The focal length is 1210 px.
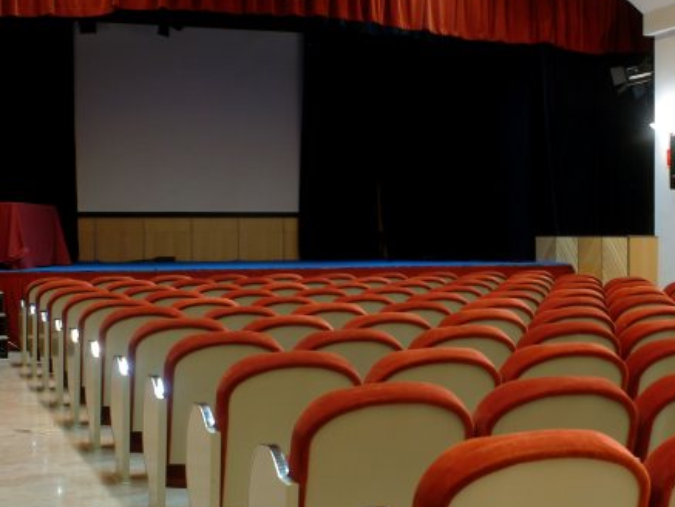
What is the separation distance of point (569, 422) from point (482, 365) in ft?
2.30

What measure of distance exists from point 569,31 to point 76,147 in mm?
7511

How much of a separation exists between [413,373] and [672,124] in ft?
43.4

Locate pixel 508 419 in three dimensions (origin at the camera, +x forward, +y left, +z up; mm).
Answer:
(3175, -453, -439)

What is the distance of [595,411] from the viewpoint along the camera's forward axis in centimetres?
323

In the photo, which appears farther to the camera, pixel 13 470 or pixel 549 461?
pixel 13 470

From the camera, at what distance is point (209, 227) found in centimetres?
1926

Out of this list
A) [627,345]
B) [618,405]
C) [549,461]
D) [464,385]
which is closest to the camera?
[549,461]

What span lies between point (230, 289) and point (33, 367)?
194 centimetres

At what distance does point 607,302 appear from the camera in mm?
8365

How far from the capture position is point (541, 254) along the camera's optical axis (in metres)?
18.1

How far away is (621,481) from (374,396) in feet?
3.04

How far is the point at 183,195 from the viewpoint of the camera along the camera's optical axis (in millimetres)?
19036

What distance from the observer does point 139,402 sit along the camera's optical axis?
5.51 m

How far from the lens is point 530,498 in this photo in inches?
86.9

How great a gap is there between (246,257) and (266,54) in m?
3.25

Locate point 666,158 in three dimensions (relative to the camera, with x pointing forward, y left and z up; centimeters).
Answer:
(1634, -449, 130)

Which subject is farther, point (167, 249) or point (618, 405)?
point (167, 249)

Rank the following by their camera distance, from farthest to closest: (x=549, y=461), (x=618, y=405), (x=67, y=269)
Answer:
(x=67, y=269) > (x=618, y=405) > (x=549, y=461)

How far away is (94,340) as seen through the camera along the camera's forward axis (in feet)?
21.5

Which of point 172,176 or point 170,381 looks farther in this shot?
point 172,176

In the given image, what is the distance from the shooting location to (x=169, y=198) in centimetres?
1895

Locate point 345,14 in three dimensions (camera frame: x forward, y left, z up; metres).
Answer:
(15.62, -0.10, 3.06)
